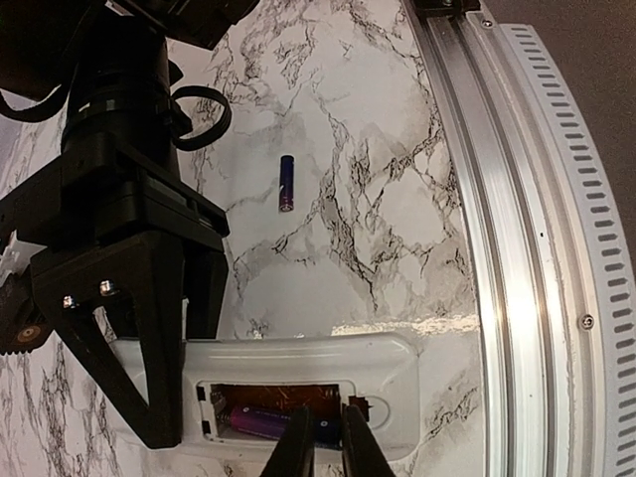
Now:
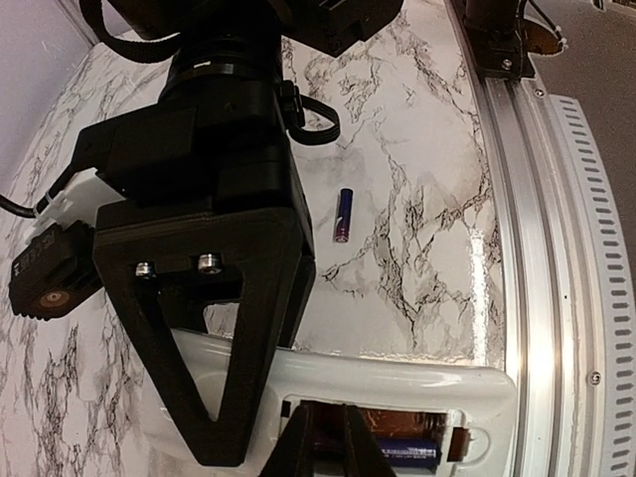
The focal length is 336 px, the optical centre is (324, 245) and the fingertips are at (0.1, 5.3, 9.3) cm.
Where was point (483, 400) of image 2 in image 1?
[375, 368]
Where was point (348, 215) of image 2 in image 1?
[291, 182]
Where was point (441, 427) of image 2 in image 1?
[339, 397]
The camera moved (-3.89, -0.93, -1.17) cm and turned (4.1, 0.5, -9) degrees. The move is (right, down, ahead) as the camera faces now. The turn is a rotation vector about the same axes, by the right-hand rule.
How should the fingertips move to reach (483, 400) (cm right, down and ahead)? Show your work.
Match in image 1: (375, 368)
Lens distortion: too large to triangulate
Estimated depth ≈ 8.8 cm
Right of the camera ≈ 4.9 cm
Down from the camera ≈ 4.8 cm
Offset = (right, down, depth) - fingertips = (4.9, 4.8, 8.8) - (0.1, 5.3, 9.3) = (4.8, -0.5, -0.5) cm
Between the fingers? maybe
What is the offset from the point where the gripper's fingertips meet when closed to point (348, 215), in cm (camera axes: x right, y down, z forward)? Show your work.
Match in image 1: (291, 182)
Lens distortion: small
Corrected for the turn = (291, 182) rotated by (-4.1, -0.5, 9) degrees = (297, 202)
Parallax in x = 297 - 348 = -51 px
Pixels from centre = 297 - 324 = -27 px
Depth = (focal length × move right - pixels from centre × move ahead) / parallax = (336 × (-3.89) - (-27) × (-1.17)) / (-51) = (-1307.04 - 31.59) / (-51) = -1338.63 / (-51) = 26.2 cm
Right of the camera = (x - centre x) × depth / focal length = (348 - 324) × 26.2 / 336 = 1.9 cm
Down from the camera = (y - centre y) × depth / focal length = (215 - 245) × 26.2 / 336 = -2.3 cm
Offset = (right, down, depth) - fingertips = (1.9, -2.3, 26.2) - (0.1, 5.3, 9.3) = (1.8, -7.6, 16.9) cm
Between the fingers? no
